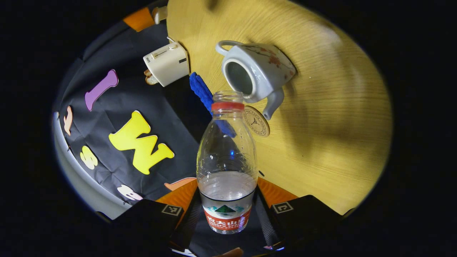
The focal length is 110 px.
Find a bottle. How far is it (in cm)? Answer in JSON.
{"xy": [227, 174], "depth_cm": 8.5}
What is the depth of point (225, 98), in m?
0.09
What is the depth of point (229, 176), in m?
0.09
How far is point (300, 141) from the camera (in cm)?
18.6
